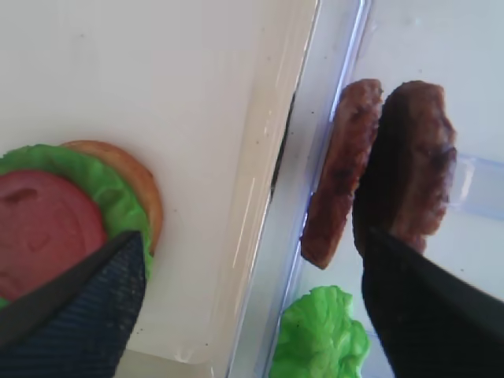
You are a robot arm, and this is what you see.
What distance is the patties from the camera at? 0.143 m.
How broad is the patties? 0.015 m.
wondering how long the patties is 0.082 m.
